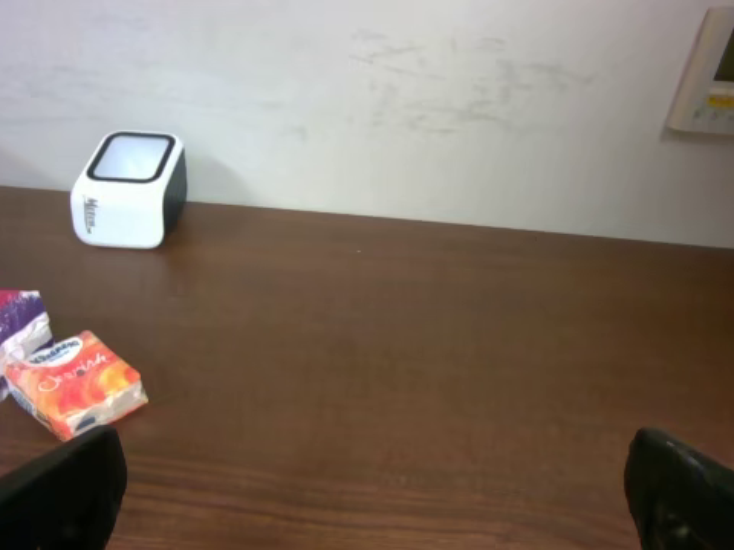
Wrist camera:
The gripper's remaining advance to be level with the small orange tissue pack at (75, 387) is 16.8 centimeters.
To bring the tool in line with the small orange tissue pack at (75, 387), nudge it left.
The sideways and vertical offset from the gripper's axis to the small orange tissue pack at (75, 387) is 17.8 centimeters to the left and 11.4 centimeters down.
